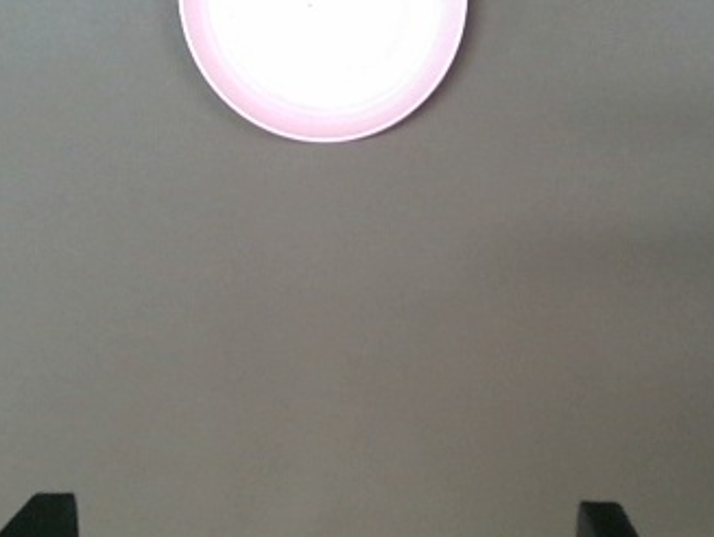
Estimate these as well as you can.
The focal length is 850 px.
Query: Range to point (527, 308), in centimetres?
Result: It's roughly 65.6 centimetres from the lens.
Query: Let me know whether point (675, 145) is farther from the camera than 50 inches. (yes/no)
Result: No.
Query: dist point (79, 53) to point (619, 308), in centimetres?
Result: 45.0 centimetres
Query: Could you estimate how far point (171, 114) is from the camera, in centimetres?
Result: Its depth is about 62.8 centimetres.
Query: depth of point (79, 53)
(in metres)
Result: It's about 0.619 metres away.
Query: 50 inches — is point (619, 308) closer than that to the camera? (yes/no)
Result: Yes.
